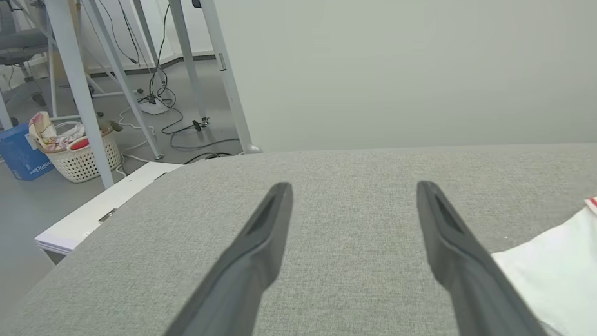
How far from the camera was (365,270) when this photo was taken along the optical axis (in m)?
0.237

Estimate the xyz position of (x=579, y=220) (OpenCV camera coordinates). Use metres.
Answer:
(0.223, 0.042, 0.219)

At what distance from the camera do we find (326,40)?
0.579 meters

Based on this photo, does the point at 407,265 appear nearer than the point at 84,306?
Yes

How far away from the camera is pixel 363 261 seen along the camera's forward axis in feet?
0.804

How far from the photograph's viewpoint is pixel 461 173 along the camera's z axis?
1.069 feet

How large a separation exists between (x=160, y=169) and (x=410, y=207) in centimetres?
77.4

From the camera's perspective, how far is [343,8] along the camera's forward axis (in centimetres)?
54.0

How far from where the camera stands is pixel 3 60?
1985 millimetres

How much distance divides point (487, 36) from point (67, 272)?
653 mm

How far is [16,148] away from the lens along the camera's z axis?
133.0 cm

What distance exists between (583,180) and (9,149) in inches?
68.98

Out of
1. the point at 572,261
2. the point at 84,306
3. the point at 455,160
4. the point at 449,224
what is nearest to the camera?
the point at 449,224

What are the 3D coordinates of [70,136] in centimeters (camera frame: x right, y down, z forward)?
(-88.1, -12.3, 132.0)

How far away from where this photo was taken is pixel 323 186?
1.143 feet

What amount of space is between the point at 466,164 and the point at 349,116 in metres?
0.336

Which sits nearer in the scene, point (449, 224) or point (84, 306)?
point (449, 224)

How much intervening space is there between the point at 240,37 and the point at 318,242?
19.29 inches

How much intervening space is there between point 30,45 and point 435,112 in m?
2.401

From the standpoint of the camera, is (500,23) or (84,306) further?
(500,23)

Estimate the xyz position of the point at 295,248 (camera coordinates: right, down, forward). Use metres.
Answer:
(-0.002, 0.069, 0.272)

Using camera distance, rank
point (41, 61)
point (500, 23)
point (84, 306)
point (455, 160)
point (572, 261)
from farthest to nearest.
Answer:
point (41, 61)
point (500, 23)
point (455, 160)
point (84, 306)
point (572, 261)

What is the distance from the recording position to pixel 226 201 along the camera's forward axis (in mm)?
363
